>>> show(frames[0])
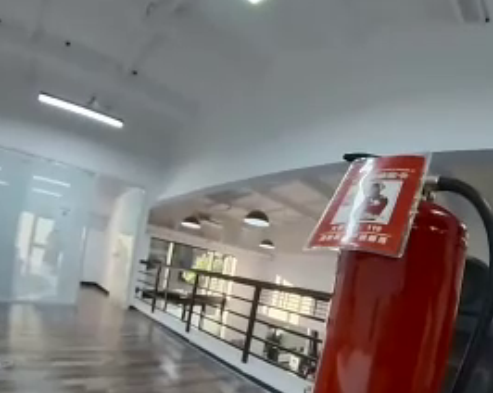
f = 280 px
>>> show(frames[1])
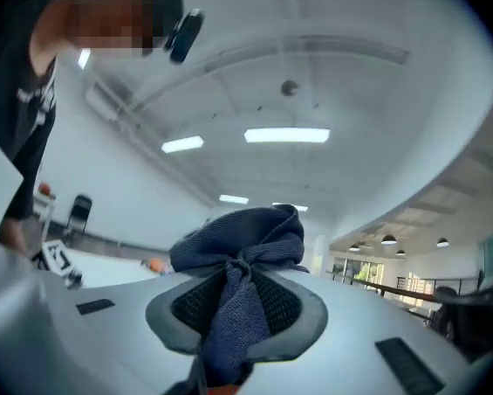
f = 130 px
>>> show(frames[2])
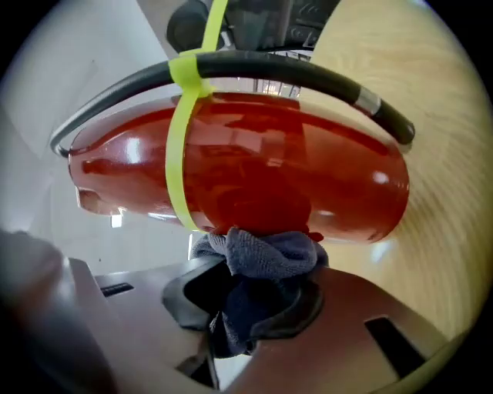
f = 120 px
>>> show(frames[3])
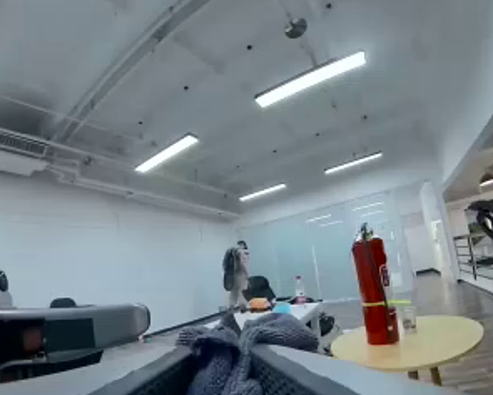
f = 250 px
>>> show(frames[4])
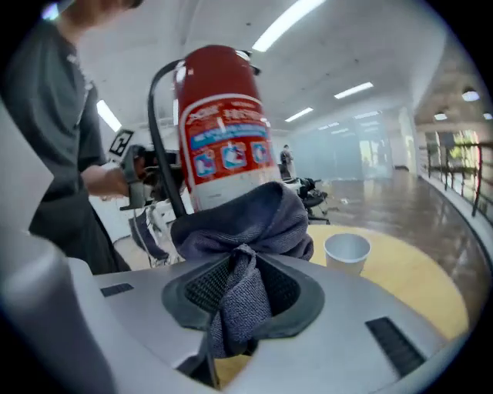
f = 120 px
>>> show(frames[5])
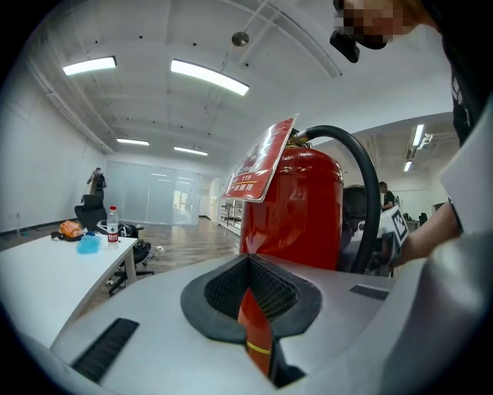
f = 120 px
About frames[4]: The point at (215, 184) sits 0.3 feet from the camera.
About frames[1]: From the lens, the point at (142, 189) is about 11.1 feet away.
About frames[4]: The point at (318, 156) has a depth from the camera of 15.4 feet.
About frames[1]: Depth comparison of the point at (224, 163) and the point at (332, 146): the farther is the point at (224, 163).
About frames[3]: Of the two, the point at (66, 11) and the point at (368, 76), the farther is the point at (368, 76).
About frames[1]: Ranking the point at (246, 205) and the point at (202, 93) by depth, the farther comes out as the point at (246, 205).
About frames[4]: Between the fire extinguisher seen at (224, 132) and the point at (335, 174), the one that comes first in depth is the fire extinguisher seen at (224, 132).
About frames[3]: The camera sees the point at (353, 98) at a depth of 14.9 feet.
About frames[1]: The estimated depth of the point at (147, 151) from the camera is 10.1 feet.
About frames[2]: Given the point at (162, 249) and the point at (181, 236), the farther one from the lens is the point at (181, 236).
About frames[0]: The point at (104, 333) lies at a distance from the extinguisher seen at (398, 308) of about 12.8 feet.
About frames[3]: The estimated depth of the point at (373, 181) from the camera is 19.7 feet.
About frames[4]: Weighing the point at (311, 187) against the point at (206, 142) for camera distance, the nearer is the point at (206, 142).
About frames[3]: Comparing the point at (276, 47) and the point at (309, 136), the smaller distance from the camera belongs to the point at (276, 47).
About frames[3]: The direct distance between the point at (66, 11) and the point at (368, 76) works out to 14.2 feet.
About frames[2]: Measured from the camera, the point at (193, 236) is 18.5 feet away.
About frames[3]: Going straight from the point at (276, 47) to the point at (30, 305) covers 16.7 feet.
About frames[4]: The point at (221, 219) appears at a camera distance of 0.3 feet.
